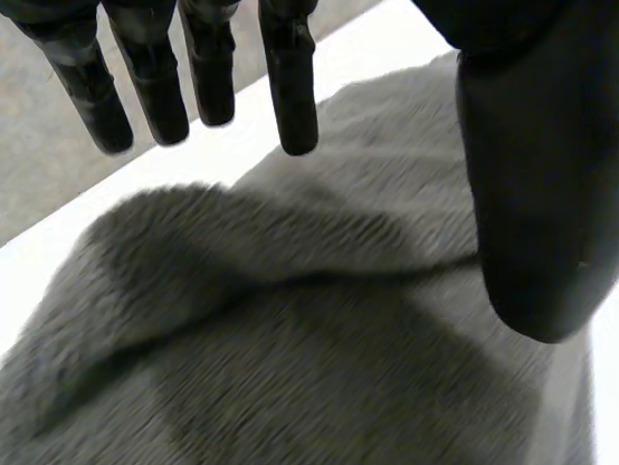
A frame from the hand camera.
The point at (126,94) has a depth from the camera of 63.4 cm.
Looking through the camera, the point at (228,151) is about 53.1 cm away.
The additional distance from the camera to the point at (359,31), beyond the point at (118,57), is 9.9 cm.
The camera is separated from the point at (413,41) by 60.3 cm.
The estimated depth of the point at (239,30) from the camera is 69.1 cm.
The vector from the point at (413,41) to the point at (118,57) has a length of 41.0 cm.
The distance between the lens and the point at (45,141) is 60.4 cm.
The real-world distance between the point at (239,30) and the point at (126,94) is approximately 20.2 cm.
